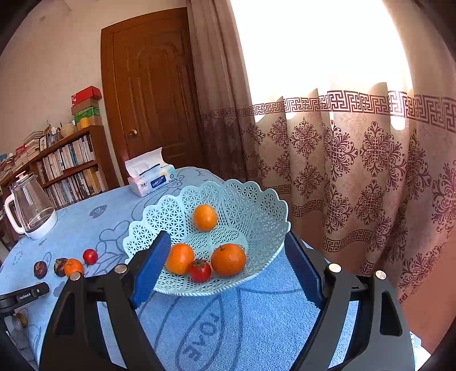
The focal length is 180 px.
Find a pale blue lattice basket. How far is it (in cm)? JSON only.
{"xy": [252, 215], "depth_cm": 26.2}
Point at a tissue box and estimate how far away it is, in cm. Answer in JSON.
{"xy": [149, 173], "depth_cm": 45.2}
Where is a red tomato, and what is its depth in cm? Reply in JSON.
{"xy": [200, 271], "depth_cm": 17.5}
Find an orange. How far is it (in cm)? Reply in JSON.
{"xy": [228, 258], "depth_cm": 17.6}
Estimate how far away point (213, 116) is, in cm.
102.7
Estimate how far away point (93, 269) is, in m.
0.203
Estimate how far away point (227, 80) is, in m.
0.925
